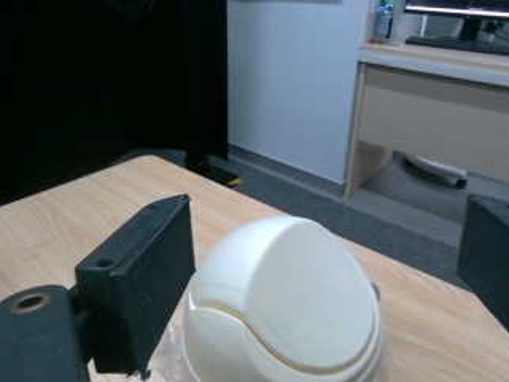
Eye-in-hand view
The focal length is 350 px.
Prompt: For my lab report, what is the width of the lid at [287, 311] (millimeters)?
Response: around 105 mm

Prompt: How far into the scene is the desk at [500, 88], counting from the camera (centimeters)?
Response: around 116.8 cm

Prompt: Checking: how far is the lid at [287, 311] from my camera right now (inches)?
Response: around 7.4 in

